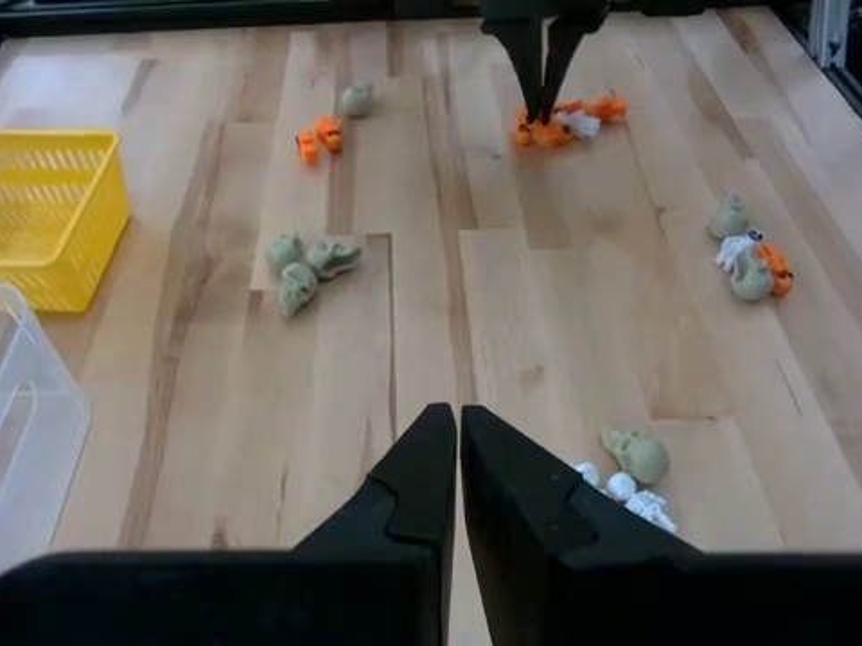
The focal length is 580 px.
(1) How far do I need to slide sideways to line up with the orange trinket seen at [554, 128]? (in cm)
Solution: right: 9.8 centimeters
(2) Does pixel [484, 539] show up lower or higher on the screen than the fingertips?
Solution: lower
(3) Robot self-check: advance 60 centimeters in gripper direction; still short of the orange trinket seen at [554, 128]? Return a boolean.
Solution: false
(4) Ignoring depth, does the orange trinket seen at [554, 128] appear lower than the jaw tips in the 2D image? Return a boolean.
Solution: false
